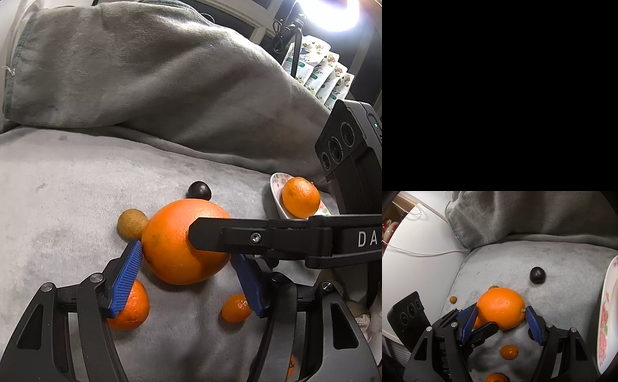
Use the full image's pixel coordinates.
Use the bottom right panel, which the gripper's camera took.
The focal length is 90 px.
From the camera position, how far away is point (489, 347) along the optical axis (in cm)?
14.0

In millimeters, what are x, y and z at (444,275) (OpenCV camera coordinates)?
(-239, -33, 333)

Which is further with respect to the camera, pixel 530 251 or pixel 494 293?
pixel 530 251

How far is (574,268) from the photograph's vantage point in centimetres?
11.0

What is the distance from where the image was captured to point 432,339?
4.8cm

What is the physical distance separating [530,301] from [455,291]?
279 mm

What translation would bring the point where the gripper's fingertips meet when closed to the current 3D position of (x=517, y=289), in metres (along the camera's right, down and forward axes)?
(0.030, -0.025, 0.033)

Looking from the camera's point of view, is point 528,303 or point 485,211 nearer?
point 528,303

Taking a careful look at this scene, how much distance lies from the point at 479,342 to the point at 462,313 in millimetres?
78

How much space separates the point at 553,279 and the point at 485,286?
0.15 metres

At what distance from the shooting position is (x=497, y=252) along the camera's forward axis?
0.25 meters

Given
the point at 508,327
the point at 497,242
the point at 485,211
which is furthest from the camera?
the point at 497,242

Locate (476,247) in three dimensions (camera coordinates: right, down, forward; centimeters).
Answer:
(-9.9, -14.5, 33.3)

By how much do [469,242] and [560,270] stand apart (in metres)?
0.30

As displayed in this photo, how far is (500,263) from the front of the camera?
0.22m

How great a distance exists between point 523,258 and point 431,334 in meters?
0.20

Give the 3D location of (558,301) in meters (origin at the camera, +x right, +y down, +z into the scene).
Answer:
(0.083, 0.026, 0.111)

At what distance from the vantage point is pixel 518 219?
0.523 feet

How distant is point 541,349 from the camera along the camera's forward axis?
94 mm

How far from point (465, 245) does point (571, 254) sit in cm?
33.2

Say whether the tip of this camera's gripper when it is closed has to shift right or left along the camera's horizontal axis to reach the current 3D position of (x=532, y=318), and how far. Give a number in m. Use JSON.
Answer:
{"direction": "right", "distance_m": 0.032}

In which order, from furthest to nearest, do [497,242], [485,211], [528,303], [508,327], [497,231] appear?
[497,242], [497,231], [485,211], [528,303], [508,327]

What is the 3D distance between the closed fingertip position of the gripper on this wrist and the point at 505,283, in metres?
0.07

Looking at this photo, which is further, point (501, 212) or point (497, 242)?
point (497, 242)

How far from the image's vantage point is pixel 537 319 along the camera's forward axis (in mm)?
80

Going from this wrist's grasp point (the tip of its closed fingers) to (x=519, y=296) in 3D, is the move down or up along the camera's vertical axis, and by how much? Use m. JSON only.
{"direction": "up", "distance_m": 0.020}

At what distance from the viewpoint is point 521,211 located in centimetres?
13.3
